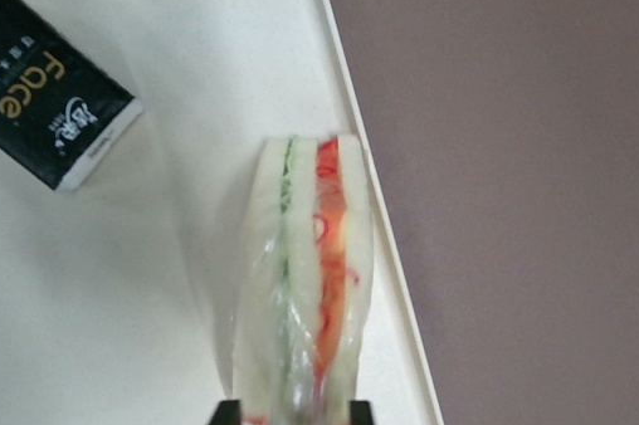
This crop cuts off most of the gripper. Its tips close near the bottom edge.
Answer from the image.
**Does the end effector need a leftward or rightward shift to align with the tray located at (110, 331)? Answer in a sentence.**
In the photo, the tray located at (110, 331) is found to the left of the gripper.

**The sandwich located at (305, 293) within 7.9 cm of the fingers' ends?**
Yes

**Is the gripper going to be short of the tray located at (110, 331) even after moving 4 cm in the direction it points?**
Yes

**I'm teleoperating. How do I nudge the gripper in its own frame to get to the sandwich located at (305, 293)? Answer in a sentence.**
The fingertips will meet the sandwich located at (305, 293) after a gripper-frame move of 0.1 cm to the right, 3.7 cm up and 2.4 cm forward.

